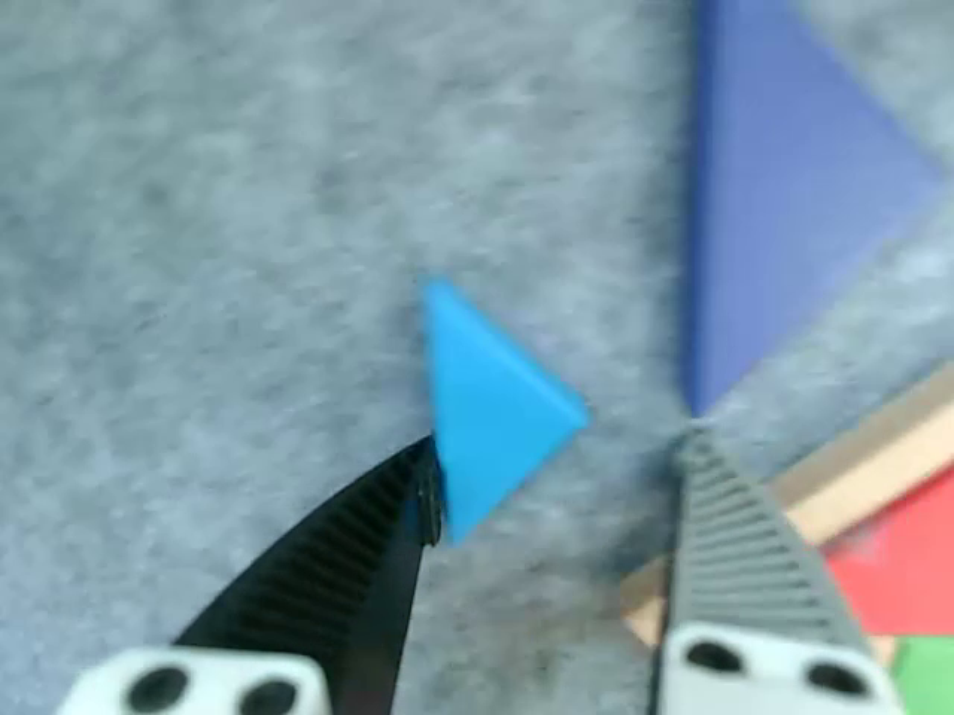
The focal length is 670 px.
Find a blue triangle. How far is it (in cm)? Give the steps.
Location: (810, 178)
Endpoints: (695, 205), (915, 214)
Apparent size = sqrt((915 - 695)^2 + (214 - 205)^2) = 220 px
Real size: about 3.0 cm
Depth = focal length * real size / apparent size = 670 * 3.0 / 220 = 9.1 cm
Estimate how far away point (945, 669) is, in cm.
12.2
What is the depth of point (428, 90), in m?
0.095
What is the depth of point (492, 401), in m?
0.107
